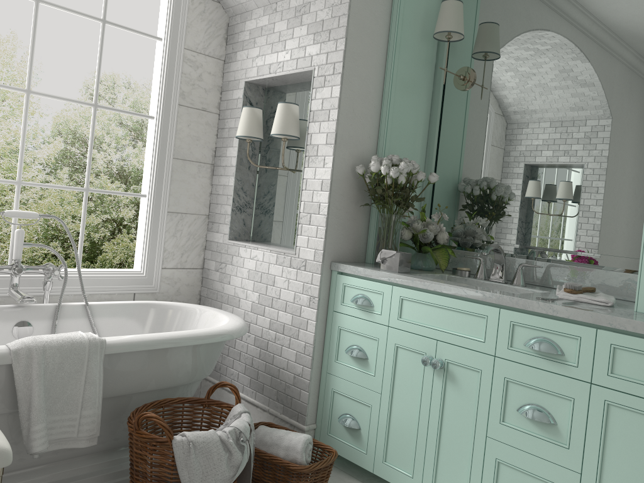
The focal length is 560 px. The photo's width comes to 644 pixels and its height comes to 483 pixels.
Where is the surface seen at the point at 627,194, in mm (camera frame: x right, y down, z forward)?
(1512, -119, 2753)

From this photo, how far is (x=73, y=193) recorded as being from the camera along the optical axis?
829 cm

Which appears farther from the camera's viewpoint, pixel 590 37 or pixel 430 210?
pixel 430 210

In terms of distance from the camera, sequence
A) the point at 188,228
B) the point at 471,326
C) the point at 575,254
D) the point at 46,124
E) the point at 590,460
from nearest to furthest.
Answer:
the point at 590,460 → the point at 471,326 → the point at 575,254 → the point at 188,228 → the point at 46,124

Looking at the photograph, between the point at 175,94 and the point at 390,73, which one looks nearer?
the point at 390,73

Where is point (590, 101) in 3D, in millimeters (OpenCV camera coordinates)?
(1403, -609, 2914)

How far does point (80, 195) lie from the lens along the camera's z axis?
836 centimetres

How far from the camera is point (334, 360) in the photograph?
10.2 ft

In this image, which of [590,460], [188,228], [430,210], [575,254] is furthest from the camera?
[188,228]

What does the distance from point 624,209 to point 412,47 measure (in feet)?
5.07

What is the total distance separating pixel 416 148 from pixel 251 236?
130 cm

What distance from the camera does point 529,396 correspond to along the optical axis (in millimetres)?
2308

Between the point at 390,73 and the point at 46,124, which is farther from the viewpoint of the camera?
the point at 46,124

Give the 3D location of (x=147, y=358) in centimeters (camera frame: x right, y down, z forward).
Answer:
(-82, 66, 262)

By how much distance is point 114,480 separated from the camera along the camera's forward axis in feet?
8.70

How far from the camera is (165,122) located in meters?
3.72

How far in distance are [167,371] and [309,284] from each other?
91 cm

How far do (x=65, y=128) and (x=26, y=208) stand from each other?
4.18 ft

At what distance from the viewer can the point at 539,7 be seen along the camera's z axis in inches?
124

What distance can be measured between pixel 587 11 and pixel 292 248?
7.06ft

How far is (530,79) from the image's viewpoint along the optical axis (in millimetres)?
3161

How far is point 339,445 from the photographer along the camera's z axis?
3.05 m

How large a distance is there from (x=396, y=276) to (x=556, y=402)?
3.07 ft
